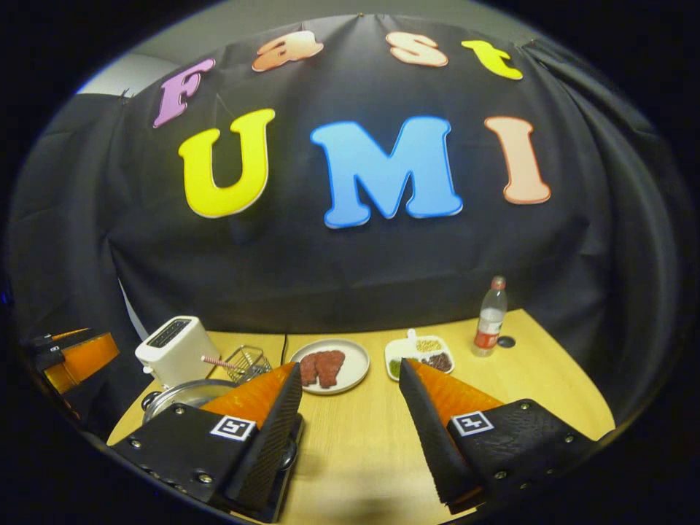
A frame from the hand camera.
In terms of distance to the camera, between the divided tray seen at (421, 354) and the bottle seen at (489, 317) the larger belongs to the divided tray.
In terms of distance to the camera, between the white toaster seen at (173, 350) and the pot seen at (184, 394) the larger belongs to the white toaster.
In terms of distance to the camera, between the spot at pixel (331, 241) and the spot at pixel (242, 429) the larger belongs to the spot at pixel (331, 241).
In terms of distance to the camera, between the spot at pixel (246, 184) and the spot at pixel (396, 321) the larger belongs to the spot at pixel (396, 321).
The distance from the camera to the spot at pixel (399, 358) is 51.6 centimetres.
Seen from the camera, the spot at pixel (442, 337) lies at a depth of 57.7 centimetres.
